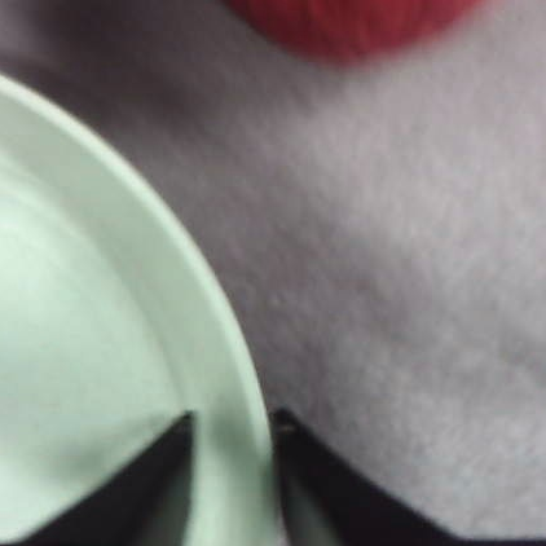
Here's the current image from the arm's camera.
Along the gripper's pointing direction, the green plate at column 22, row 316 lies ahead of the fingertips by 1.6 cm.
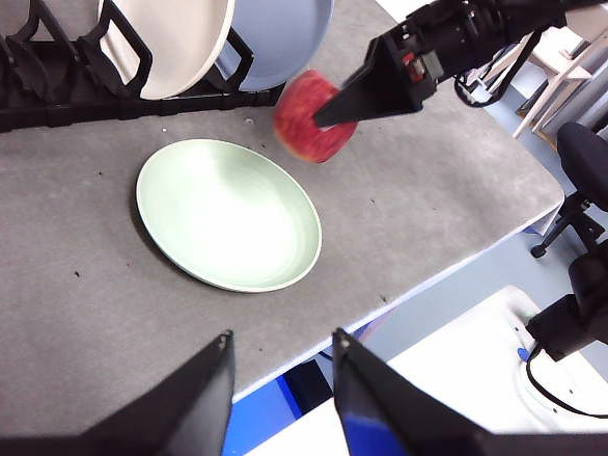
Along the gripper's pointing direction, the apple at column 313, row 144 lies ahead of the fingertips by 32.5 cm.
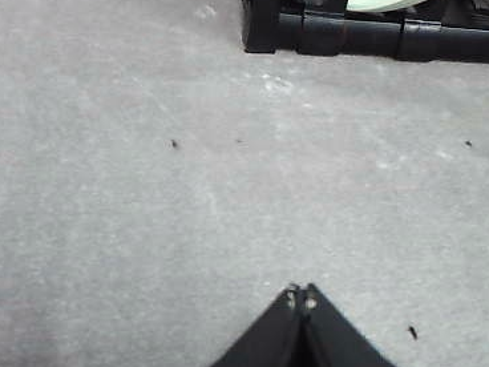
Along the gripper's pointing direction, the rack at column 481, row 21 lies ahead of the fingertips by 26.4 cm.
